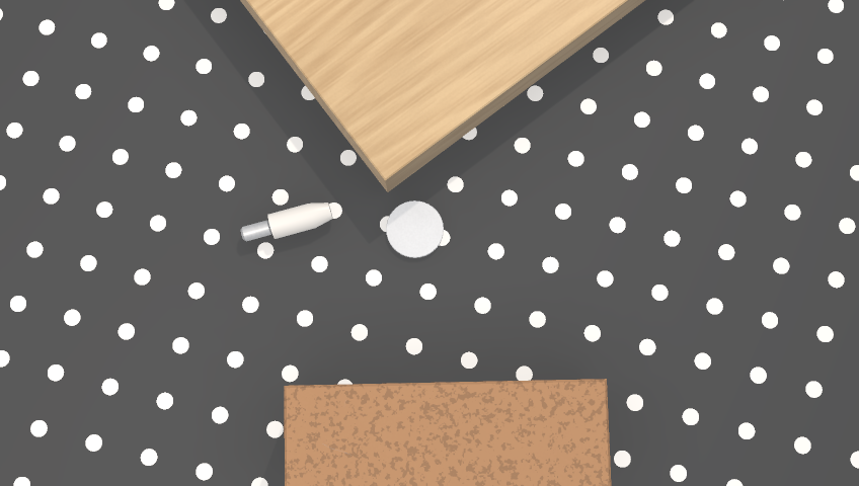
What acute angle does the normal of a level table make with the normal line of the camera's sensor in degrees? 8°
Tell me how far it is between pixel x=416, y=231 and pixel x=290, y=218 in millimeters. 46mm
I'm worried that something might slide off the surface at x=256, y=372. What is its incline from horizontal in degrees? 0°
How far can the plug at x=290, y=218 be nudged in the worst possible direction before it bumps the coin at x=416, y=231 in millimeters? 20mm
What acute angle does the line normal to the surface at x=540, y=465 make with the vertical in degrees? 0°
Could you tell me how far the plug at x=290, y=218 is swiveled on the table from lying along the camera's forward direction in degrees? 74°
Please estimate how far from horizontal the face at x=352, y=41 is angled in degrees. 0°
